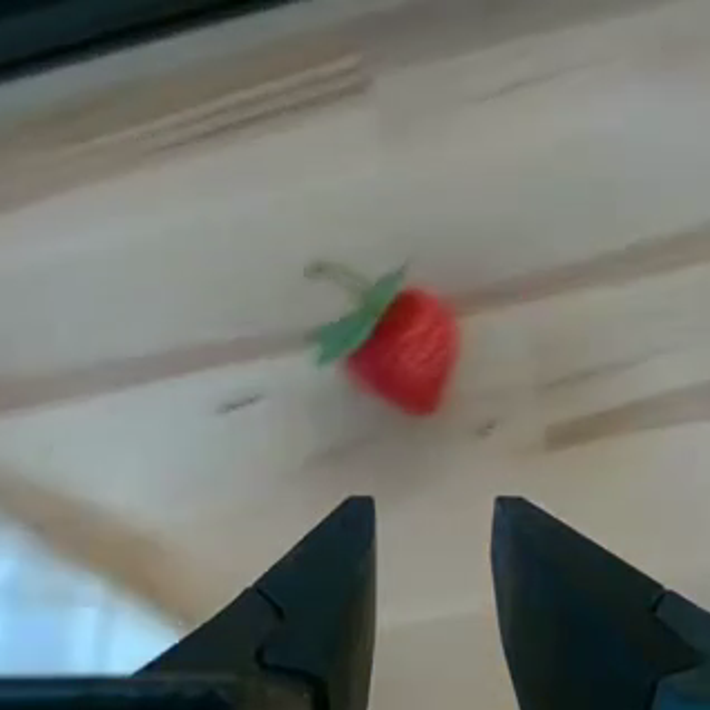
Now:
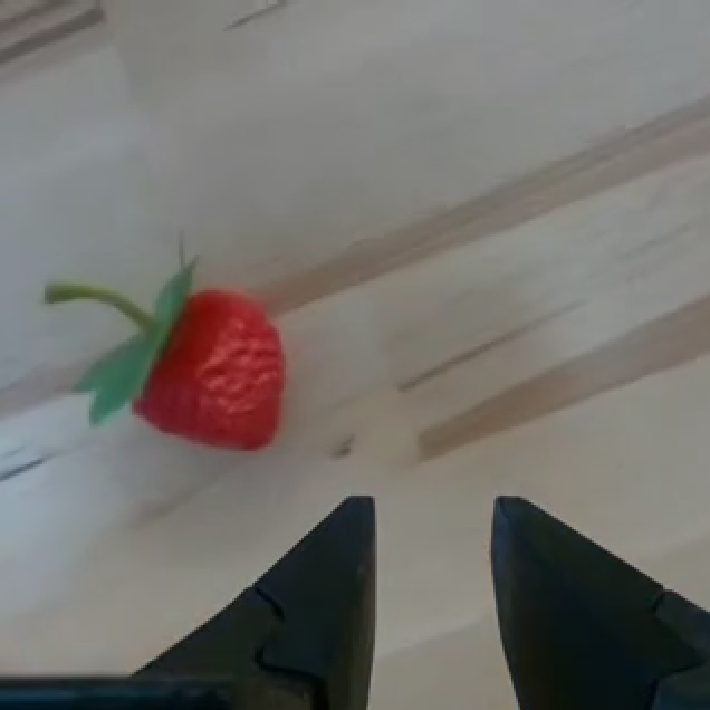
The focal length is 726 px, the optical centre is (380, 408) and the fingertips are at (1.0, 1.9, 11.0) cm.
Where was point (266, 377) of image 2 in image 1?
[444, 356]
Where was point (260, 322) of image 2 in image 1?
[442, 317]
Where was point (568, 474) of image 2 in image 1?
[658, 487]
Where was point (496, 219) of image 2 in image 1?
[637, 268]
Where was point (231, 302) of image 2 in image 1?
[424, 299]
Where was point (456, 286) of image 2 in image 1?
[597, 316]
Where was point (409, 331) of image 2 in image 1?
[553, 345]
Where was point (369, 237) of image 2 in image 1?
[538, 269]
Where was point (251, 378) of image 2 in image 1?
[433, 354]
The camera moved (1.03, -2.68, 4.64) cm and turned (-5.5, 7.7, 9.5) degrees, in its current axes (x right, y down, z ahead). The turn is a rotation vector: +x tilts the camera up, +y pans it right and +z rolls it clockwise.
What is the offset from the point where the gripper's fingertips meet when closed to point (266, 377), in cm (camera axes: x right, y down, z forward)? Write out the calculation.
Same point in image 1: (444, 356)
Lens distortion: small
Without the rotation = (444, 356) rotated by (5.5, -7.7, -9.5) degrees = (331, 284)
Disparity in y = 284 − 377 = -93 px
Pixels from centre = 284 − 408 = -124 px
Depth = (focal length × move down − pixels from centre × move ahead) / disparity = (726 × (-2.68) − (-124) × 4.64) / (-93) = (-1945.68 − (-575.36)) / (-93) = -1370.32 / (-93) = 14.7 cm
Right of the camera = (x − centre x) × depth / focal length = (266 − 380) × 14.7 / 726 = -2.3 cm
Down from the camera = (y − centre y) × depth / focal length = (377 − 408) × 14.7 / 726 = -0.6 cm
From the fingertips = (right, down, depth) − fingertips = (-2.3, -0.6, 14.7) − (1.0, 1.9, 11.0) = (-3.3, -2.5, 3.7) cm
Between the fingers? no
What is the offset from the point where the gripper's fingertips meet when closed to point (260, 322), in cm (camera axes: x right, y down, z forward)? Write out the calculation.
Same point in image 1: (442, 317)
Lens distortion: small
Without the rotation = (442, 317) rotated by (5.5, -7.7, -9.5) degrees = (323, 244)
Disparity in y = 244 − 322 = -78 px
Pixels from centre = 244 − 408 = -164 px
Depth = (focal length × move down − pixels from centre × move ahead) / disparity = (726 × (-2.68) − (-164) × 4.64) / (-78) = (-1945.68 − (-760.96)) / (-78) = -1184.72 / (-78) = 15.2 cm
Right of the camera = (x − centre x) × depth / focal length = (260 − 380) × 15.2 / 726 = -2.5 cm
Down from the camera = (y − centre y) × depth / focal length = (322 − 408) × 15.2 / 726 = -1.8 cm
From the fingertips = (right, down, depth) − fingertips = (-2.5, -1.8, 15.2) − (1.0, 1.9, 11.0) = (-3.5, -3.7, 4.2) cm
Between the fingers? no
